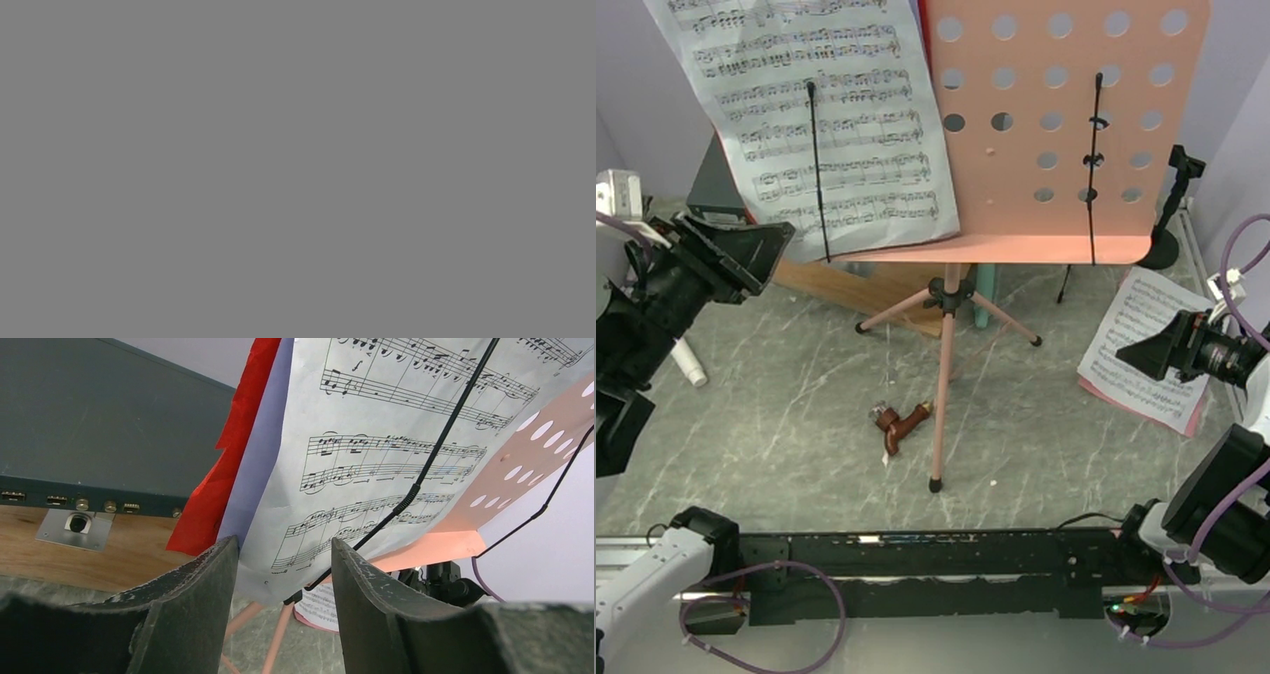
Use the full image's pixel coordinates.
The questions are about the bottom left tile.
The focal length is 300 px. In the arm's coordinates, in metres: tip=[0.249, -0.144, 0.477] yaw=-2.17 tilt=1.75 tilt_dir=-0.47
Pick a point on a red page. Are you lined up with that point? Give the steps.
Red page: pixel (225, 464)
Going straight down, the gripper lands at: (283, 543)
Gap right in the image: about -0.044 m
Gap up in the image: about 0.002 m
Image right, in the arm's axes = (cos(yaw), sin(yaw)) = (cos(-2.17), sin(-2.17)) = (-0.564, -0.826)
Image up, in the arm's axes = (-sin(yaw), cos(yaw)) = (0.826, -0.564)
Move = gap right * image right + gap up * image up = -0.044 * (-0.564, -0.826) + 0.002 * (0.826, -0.564) = (0.026, 0.035) m
Goal = tip + move = (0.249, -0.144) + (0.026, 0.035) = (0.275, -0.109) m
Distance to move = sqrt(0.026^2 + 0.035^2) = 0.044 m
Lined up (within 0.02 m)? 0.044 >= 0.02, so no
